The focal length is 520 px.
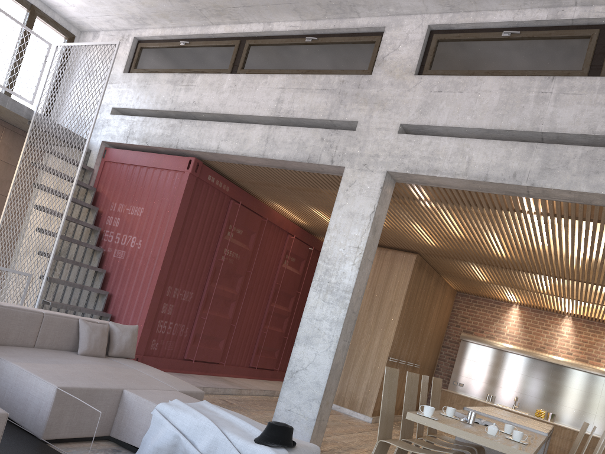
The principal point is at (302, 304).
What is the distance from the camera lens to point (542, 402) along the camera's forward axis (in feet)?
37.3

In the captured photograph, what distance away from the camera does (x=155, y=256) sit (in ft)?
24.1

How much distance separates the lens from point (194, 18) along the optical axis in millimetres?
7390

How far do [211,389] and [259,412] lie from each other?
828 mm

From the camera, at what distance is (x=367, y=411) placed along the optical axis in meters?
9.46

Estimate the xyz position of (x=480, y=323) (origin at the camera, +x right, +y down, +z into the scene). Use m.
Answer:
(4.35, 0.45, 12.66)

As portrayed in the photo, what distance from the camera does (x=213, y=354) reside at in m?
8.68

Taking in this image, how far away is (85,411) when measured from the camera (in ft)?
12.8

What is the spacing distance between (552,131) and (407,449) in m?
3.36

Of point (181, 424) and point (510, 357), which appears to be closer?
point (181, 424)

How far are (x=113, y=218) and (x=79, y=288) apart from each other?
4.51ft

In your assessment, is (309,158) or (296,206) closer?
(309,158)

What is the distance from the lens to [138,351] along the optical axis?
7.23 meters

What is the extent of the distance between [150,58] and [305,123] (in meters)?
3.23

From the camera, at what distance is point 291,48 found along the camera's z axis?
6841mm

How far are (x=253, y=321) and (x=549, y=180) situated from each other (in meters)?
5.82

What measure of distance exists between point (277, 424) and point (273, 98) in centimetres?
465

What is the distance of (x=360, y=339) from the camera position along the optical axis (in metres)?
9.76

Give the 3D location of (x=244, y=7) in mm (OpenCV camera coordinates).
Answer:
(-763, -3894, 6793)

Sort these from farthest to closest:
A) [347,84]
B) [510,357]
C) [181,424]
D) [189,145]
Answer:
[510,357], [189,145], [347,84], [181,424]

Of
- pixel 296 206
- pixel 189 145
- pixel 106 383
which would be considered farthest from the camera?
pixel 296 206

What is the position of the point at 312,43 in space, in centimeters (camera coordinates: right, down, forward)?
(13, -337, 668)

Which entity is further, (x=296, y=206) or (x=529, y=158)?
(x=296, y=206)
